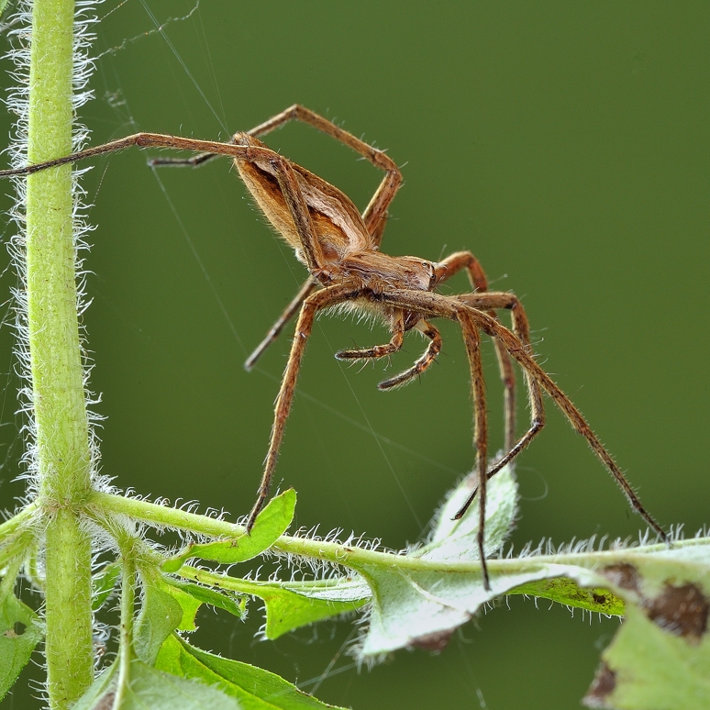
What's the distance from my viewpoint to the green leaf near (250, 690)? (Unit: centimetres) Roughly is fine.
7 centimetres
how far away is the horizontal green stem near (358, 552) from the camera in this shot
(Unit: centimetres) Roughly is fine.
7 centimetres
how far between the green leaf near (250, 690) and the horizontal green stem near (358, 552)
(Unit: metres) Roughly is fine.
0.01 metres
